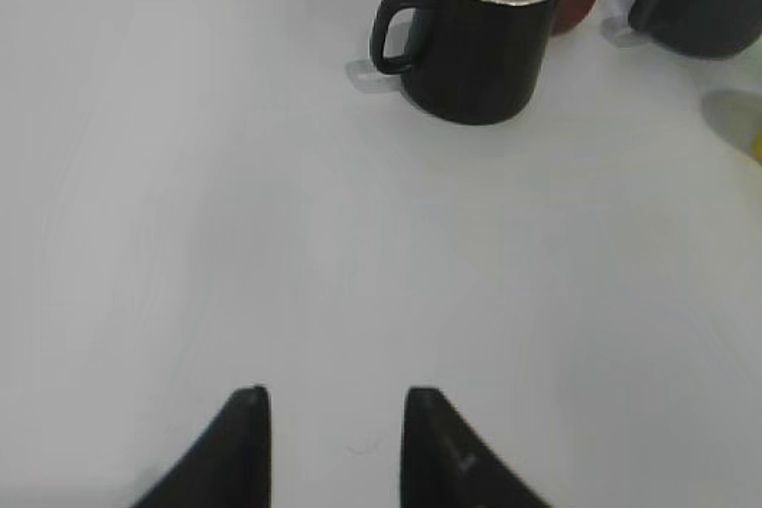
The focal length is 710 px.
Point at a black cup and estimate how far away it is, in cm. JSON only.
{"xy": [497, 69], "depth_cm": 42.1}
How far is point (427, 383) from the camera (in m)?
0.335
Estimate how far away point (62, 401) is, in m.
0.314
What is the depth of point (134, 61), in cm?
48.5
